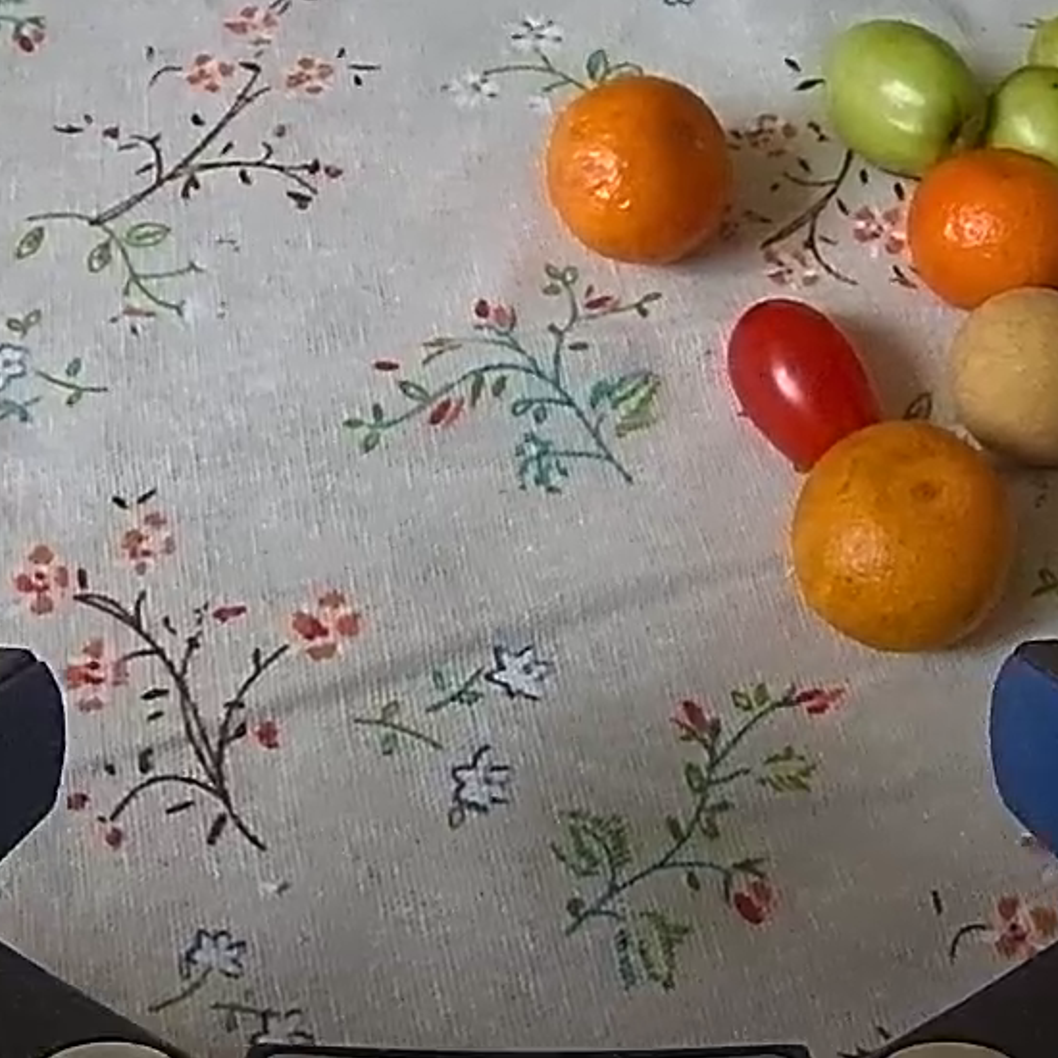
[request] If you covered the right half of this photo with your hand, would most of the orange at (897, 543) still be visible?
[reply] no
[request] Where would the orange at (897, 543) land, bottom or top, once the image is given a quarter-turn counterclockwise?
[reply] top
